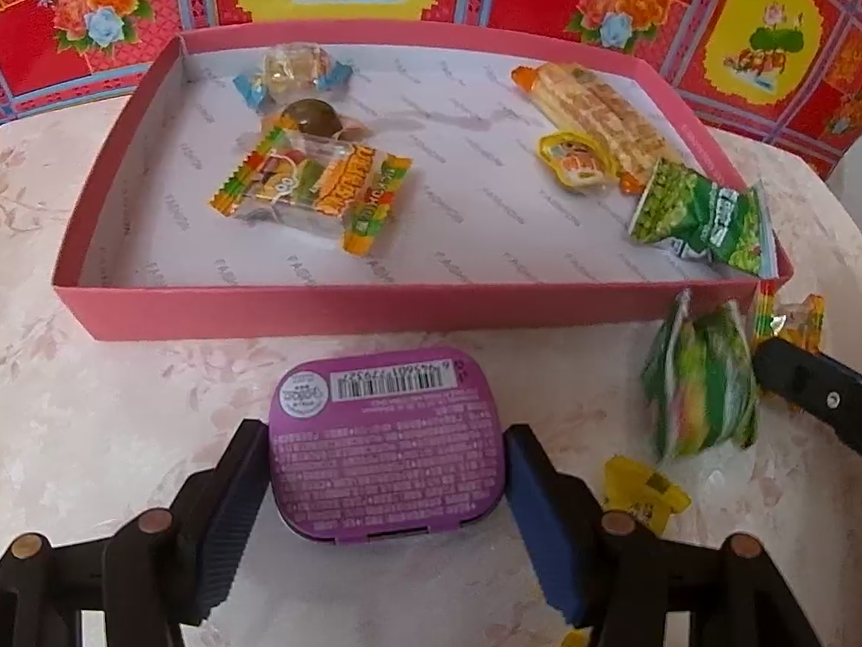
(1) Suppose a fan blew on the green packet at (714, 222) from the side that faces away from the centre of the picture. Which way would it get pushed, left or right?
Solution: Left.
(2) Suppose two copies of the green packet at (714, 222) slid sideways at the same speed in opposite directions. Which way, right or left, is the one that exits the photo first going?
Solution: Right.
